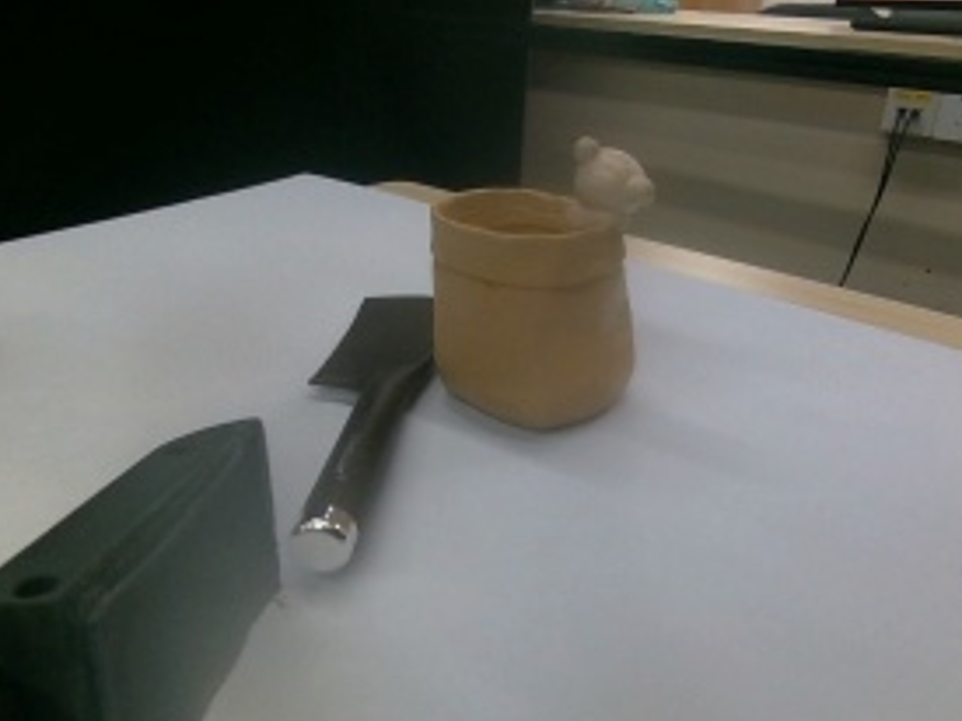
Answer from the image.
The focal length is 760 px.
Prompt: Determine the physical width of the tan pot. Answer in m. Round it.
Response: approx. 0.08 metres

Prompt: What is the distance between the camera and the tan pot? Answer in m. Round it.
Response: approx. 0.28 metres

